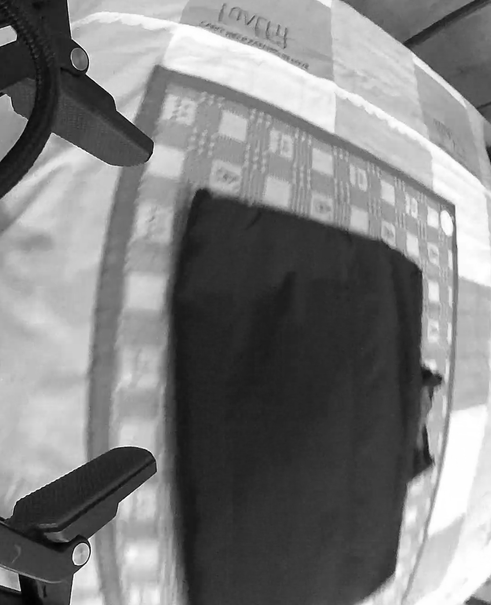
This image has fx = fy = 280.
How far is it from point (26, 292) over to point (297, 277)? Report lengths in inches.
11.7
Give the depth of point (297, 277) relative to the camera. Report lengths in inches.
12.8
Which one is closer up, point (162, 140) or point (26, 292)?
point (26, 292)
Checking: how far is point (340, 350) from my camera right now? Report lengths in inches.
13.0
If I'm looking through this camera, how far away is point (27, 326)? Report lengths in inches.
9.3
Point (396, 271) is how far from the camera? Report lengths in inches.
15.6
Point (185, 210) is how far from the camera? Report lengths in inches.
12.5
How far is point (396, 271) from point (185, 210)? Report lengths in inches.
12.2
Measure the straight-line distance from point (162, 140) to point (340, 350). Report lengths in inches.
13.1
